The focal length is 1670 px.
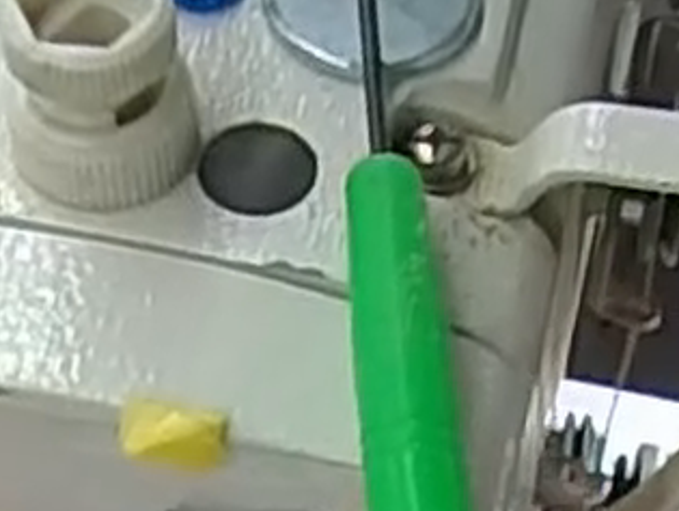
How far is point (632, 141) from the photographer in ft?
0.58

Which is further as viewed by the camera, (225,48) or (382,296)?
(225,48)

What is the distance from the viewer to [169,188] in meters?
0.18

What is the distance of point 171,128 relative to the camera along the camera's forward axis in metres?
0.17

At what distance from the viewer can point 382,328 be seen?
0.16 m

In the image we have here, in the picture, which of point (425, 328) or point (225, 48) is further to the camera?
point (225, 48)

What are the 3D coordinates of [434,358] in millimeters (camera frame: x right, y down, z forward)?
(9, 10, 160)

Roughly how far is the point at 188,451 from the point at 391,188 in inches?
1.32

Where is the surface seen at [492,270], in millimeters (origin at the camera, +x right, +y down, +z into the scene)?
(16, 2, 179)

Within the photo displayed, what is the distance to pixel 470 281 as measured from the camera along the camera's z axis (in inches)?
6.97

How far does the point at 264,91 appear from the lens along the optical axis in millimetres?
184

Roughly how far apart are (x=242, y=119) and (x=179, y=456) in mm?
40

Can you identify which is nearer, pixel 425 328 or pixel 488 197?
pixel 425 328

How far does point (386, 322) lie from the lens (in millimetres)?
161

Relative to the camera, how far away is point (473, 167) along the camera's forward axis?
186 millimetres

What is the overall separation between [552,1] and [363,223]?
1.98 inches

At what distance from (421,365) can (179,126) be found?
0.04 m

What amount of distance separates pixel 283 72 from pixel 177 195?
20mm

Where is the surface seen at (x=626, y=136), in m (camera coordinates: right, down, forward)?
(0.030, -0.013, 0.177)

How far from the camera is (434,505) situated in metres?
0.15
